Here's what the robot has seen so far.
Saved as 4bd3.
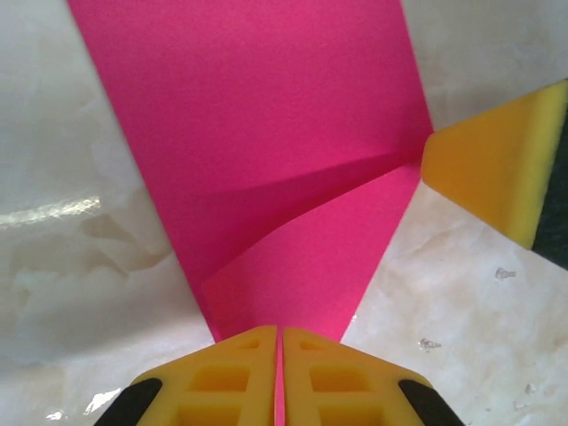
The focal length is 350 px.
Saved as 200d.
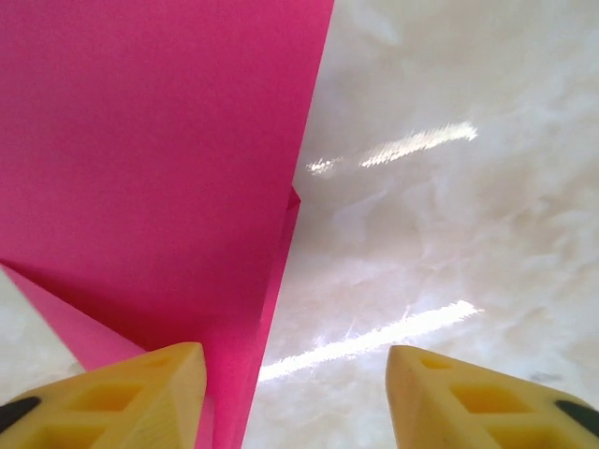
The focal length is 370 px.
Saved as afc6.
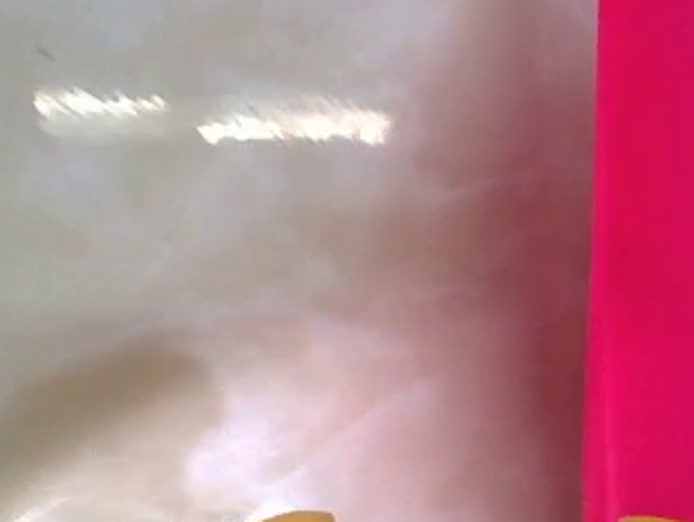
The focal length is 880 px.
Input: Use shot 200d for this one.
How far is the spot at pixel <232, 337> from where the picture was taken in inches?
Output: 5.2 in
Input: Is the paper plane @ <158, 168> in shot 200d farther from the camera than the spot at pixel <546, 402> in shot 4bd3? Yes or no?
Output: no
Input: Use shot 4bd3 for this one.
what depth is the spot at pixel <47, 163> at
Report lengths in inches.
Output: 3.9 in
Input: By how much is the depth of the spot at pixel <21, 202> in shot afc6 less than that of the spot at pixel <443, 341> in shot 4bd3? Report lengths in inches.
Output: 2.2 in
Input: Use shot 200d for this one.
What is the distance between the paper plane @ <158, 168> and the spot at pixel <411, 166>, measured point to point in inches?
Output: 3.4 in
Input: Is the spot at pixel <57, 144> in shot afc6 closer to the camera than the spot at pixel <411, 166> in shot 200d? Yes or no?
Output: yes
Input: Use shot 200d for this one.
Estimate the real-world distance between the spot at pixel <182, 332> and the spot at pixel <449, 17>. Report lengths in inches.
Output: 5.5 in
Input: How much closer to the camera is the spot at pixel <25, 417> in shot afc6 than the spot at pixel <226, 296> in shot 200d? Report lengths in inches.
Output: 0.8 in
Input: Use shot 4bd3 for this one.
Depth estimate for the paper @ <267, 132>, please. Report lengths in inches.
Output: 4.8 in
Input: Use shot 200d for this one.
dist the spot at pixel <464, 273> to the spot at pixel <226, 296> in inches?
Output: 3.4 in
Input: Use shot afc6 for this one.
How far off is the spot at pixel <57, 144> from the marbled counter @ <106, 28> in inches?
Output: 0.6 in
